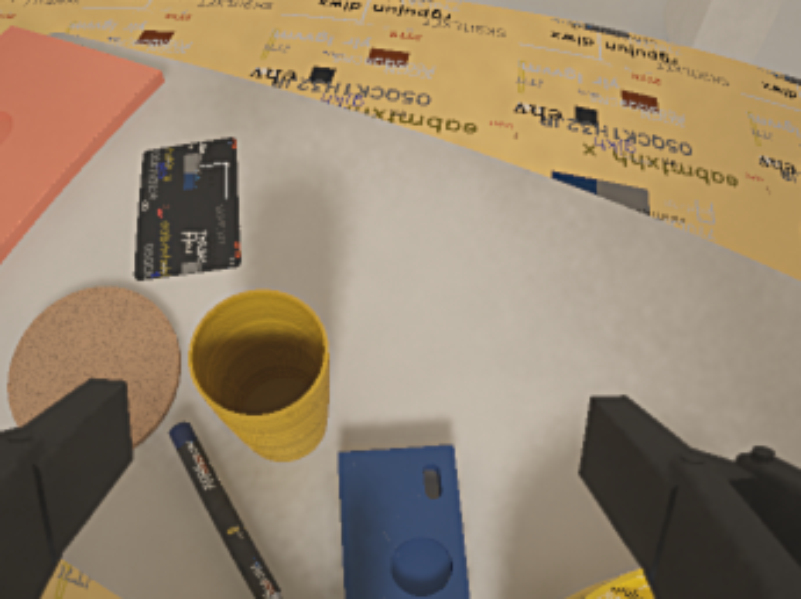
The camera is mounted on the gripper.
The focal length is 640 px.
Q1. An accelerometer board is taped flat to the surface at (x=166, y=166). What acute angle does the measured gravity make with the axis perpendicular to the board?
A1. approximately 0°

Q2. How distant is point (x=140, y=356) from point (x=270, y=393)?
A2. approximately 63 millimetres

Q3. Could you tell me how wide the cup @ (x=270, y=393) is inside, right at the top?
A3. approximately 43 millimetres

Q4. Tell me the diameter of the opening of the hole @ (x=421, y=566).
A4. approximately 23 millimetres

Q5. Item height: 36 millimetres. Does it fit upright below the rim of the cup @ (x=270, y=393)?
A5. yes

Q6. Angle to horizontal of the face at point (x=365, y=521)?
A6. approximately 0°

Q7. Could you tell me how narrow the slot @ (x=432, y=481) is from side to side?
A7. approximately 7 millimetres

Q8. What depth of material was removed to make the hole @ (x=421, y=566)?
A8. approximately 5 millimetres

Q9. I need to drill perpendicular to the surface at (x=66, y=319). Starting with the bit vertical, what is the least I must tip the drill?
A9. approximately 0°

